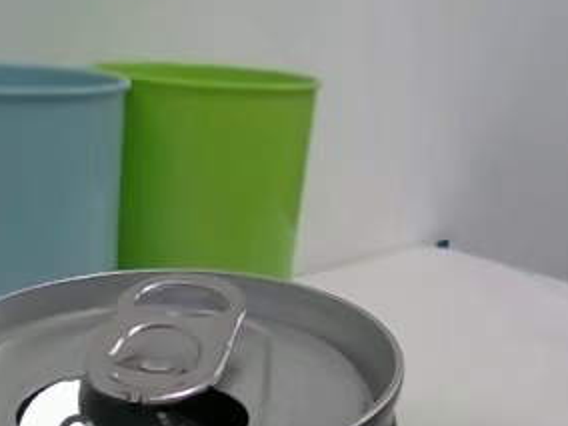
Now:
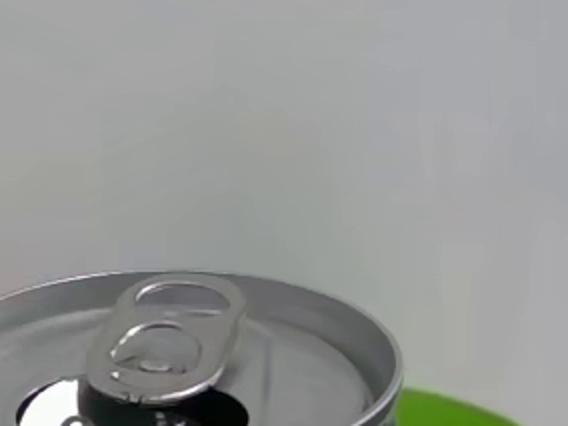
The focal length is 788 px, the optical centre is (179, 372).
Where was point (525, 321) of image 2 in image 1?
[329, 8]
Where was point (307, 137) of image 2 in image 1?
out of view
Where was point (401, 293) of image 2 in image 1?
out of view
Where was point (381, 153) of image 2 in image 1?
out of view
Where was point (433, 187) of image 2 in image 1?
out of view
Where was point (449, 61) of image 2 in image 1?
out of view
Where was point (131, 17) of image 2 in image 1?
out of view
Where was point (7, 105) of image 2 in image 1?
out of view
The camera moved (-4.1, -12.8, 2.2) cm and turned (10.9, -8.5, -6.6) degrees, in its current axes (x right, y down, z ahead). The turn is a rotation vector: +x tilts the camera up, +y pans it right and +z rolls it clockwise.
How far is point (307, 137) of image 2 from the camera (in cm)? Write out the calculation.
Match in image 1: out of view, so can't triangulate
Depth by eye ≈ 54.8 cm
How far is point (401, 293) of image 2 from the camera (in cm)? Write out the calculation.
Match in image 1: out of view, so can't triangulate
Depth by eye ≈ 63.7 cm
